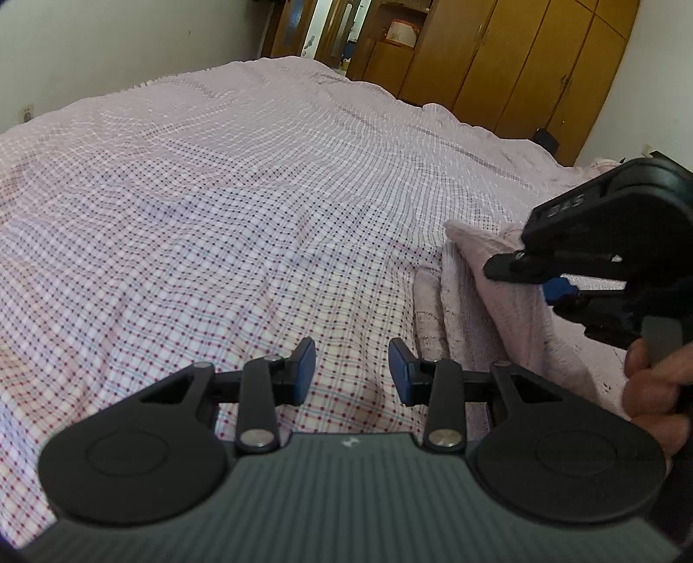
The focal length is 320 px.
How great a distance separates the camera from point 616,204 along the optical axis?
3.87 inches

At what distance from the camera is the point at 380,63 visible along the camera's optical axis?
2.29 meters

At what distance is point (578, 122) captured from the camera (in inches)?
84.21

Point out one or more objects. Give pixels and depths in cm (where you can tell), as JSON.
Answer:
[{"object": "garment", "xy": [497, 312], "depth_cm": 19.4}, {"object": "bedspread", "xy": [216, 216], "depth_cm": 24.6}, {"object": "doorway", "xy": [320, 26]}]

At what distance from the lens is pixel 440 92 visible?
2.24 meters

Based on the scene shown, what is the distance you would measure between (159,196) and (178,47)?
85.98 inches

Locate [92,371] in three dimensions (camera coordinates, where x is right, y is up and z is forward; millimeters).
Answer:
(-136, -50, 124)

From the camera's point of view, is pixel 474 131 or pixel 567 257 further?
pixel 474 131

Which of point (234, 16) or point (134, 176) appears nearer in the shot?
point (134, 176)

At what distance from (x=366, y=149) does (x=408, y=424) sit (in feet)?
1.39

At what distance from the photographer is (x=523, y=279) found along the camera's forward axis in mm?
172

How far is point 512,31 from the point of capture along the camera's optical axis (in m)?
1.80

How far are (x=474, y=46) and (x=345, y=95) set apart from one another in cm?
198.7

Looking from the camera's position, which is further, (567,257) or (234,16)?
(234,16)

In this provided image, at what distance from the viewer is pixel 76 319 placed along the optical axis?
139 mm

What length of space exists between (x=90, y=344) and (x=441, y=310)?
239mm

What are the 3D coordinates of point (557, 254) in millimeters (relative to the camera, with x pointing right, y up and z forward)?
(105, 11, 141)

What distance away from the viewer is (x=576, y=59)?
70.39 inches
